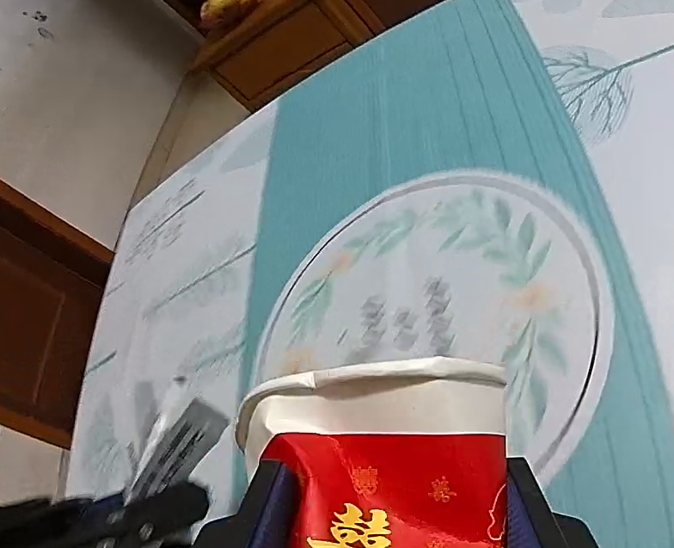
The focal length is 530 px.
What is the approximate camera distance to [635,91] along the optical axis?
247 millimetres

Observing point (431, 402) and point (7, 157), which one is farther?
point (7, 157)

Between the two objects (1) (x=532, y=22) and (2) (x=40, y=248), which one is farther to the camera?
(2) (x=40, y=248)

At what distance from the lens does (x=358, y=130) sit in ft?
1.29

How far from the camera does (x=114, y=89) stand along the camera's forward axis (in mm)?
2837

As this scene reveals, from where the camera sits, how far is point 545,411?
0.19 metres

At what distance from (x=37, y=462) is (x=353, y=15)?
6.636 feet

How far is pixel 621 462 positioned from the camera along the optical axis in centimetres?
16.3

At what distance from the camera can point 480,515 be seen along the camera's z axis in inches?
4.32

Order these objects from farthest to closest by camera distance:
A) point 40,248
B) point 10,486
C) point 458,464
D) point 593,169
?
point 40,248 > point 10,486 > point 593,169 > point 458,464

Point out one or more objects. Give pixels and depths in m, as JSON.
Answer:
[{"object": "red paper cup", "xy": [393, 547], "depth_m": 0.108}]

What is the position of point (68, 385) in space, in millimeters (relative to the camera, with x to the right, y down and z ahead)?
(-1231, 470, 2137)

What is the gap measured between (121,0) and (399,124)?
3.51 m

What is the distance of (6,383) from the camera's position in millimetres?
1875

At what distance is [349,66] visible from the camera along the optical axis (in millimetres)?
459

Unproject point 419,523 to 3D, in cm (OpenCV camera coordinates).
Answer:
(1.8, 5.7, 11.0)

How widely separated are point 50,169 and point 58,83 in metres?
0.54

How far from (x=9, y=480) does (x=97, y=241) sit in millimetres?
1283
